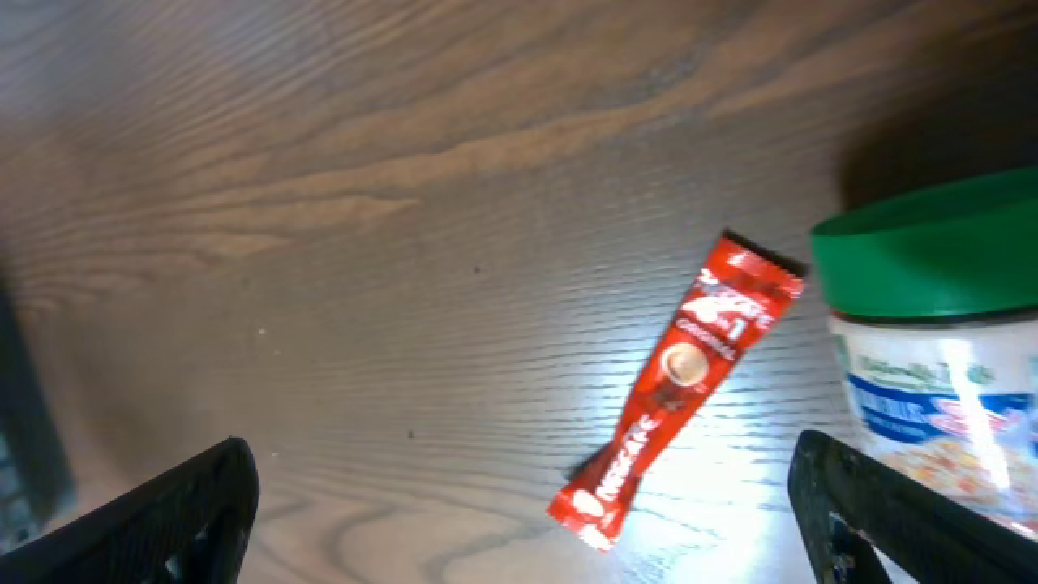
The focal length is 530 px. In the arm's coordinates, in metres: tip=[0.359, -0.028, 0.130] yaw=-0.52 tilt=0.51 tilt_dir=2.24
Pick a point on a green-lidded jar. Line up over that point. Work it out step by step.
Green-lidded jar: at (925, 257)
Going straight down, the gripper lands at: (673, 301)
Gap right in the image ~ 0.067 m
Gap up in the image ~ 0.035 m
Image right, in the arm's axes = (cos(yaw), sin(yaw)) = (cos(-0.52), sin(-0.52)) = (0.868, -0.497)
Image up, in the arm's axes = (-sin(yaw), cos(yaw)) = (0.497, 0.868)
Move = gap right * image right + gap up * image up = 0.067 * (0.868, -0.497) + 0.035 * (0.497, 0.868) = (0.076, -0.003) m
Target = tip + move = (0.359, -0.028) + (0.076, -0.003) = (0.435, -0.031) m
Length of the move = sqrt(0.076**2 + (-0.003)**2) = 0.076 m
Lined up already (within 0.02 m)? 0.076 >= 0.02, so no
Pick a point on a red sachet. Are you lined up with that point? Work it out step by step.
Red sachet: at (743, 291)
Going straight down, the gripper lands at: (673, 301)
Gap right in the image ~ 0.026 m
Gap up in the image ~ 0.009 m
Image right, in the arm's axes = (cos(yaw), sin(yaw)) = (cos(-0.52), sin(-0.52)) = (0.868, -0.497)
Image up, in the arm's axes = (-sin(yaw), cos(yaw)) = (0.497, 0.868)
Move = gap right * image right + gap up * image up = 0.026 * (0.868, -0.497) + 0.009 * (0.497, 0.868) = (0.027, -0.005) m
Target = tip + move = (0.359, -0.028) + (0.027, -0.005) = (0.386, -0.033) m
Length of the move = sqrt(0.027**2 + (-0.005)**2) = 0.027 m
Lined up (within 0.02 m)? 0.027 >= 0.02, so no
